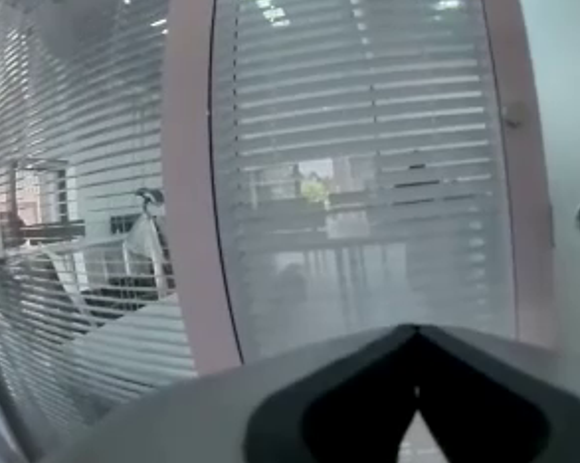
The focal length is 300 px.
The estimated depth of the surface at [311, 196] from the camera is 37.1 centimeters.
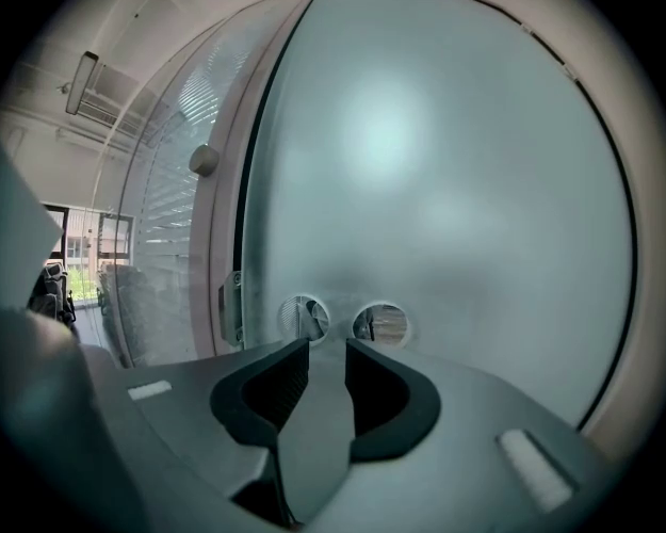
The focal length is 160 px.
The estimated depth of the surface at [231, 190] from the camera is 12.2 centimeters.
